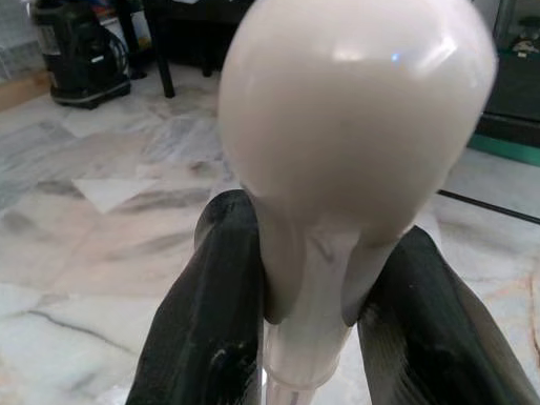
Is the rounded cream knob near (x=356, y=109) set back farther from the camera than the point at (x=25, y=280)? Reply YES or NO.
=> NO.
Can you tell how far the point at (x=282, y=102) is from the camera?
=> Roughly 6.0 cm.
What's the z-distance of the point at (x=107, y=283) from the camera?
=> Roughly 102.5 cm.
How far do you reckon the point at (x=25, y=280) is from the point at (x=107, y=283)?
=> Roughly 21.3 cm.
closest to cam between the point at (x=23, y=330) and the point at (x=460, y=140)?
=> The point at (x=460, y=140).
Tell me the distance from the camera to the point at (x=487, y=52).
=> Roughly 6.1 cm.
